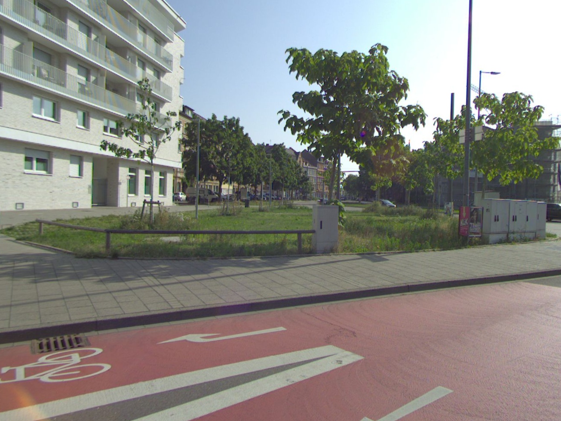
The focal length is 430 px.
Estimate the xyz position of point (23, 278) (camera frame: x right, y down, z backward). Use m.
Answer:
(-3.97, 1.01, -6.65)

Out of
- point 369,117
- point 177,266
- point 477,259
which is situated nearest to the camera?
point 177,266

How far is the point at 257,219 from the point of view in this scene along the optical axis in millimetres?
23518

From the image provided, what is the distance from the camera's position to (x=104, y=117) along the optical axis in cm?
3113

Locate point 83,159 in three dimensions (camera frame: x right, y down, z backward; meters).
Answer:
(-13.54, -3.36, -29.36)

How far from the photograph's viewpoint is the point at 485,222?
13754mm

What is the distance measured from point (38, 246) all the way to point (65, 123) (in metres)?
19.1

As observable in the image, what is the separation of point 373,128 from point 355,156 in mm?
1272

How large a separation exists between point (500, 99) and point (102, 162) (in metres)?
28.5

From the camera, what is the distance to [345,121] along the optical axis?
37.2 feet

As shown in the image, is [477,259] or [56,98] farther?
[56,98]

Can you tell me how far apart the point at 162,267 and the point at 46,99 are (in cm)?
2242

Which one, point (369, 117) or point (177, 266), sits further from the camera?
point (369, 117)

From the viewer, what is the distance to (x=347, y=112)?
35.9ft

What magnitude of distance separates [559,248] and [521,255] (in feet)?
9.54

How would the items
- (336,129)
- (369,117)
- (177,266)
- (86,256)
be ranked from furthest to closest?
(336,129) → (369,117) → (86,256) → (177,266)

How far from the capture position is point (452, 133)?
18.2m

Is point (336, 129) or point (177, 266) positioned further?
point (336, 129)

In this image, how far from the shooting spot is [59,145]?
26.1 meters

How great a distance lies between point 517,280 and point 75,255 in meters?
8.87

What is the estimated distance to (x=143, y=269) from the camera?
7570 mm

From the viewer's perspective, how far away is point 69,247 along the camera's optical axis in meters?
9.67

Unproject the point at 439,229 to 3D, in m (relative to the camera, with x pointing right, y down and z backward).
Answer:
(5.93, 0.69, -15.91)
